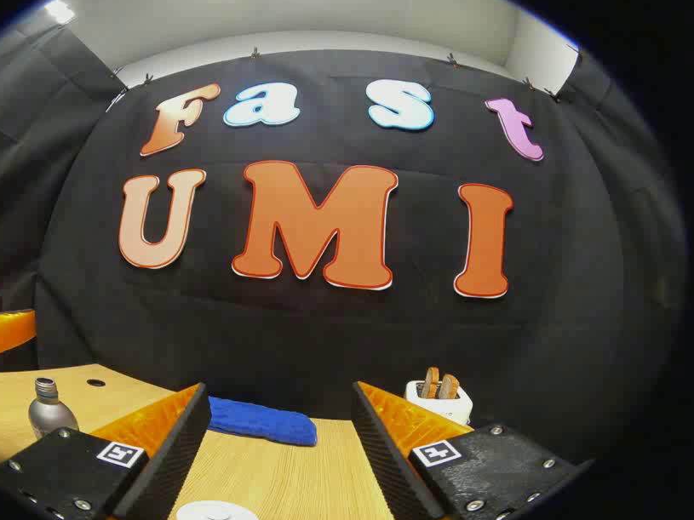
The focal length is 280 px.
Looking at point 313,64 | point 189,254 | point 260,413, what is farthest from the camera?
point 313,64

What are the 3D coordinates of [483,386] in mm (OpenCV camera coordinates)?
(367, 342, 557)

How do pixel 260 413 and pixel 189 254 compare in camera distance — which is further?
pixel 189 254

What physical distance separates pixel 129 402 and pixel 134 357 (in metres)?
0.190

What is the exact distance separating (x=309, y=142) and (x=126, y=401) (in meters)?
0.907

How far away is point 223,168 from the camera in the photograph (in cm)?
66.2

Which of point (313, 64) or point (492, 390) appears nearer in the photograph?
point (492, 390)

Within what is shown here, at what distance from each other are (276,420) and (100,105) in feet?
5.462

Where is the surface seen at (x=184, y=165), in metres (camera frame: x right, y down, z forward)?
(-0.466, -0.334, 0.665)

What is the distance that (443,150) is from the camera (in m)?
0.645

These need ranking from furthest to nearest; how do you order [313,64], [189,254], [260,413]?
[313,64], [189,254], [260,413]

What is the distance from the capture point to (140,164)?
666mm

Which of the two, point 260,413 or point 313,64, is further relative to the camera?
point 313,64

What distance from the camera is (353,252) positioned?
608 millimetres

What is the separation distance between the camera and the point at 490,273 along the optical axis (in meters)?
0.570

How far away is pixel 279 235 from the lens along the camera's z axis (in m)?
0.627

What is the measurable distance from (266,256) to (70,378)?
69.6cm

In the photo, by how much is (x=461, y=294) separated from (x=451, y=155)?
395 mm

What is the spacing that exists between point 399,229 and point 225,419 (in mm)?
623

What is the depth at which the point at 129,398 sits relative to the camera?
1.404 ft

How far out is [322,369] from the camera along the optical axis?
588mm

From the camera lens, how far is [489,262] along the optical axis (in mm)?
573

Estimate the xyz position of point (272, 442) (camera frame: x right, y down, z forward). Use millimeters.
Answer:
(-127, 437, 440)
